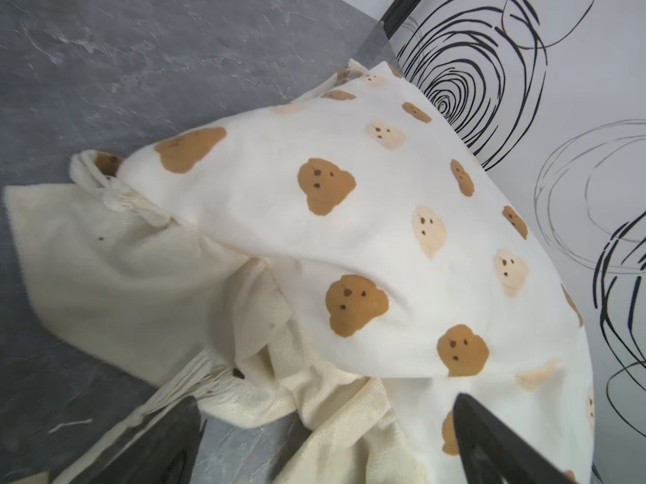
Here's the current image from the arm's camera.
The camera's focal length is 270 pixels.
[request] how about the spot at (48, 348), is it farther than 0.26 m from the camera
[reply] No
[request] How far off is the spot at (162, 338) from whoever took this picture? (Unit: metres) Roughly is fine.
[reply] Maybe 0.16 m.
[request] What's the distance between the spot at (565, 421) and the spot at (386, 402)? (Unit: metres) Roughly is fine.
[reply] Straight line: 0.14 m.
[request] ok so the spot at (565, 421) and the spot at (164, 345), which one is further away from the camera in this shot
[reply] the spot at (565, 421)
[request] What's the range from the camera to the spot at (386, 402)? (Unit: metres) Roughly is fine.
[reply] Roughly 0.18 m from the viewpoint.
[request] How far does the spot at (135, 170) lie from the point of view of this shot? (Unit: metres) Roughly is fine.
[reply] It's roughly 0.14 m from the lens.
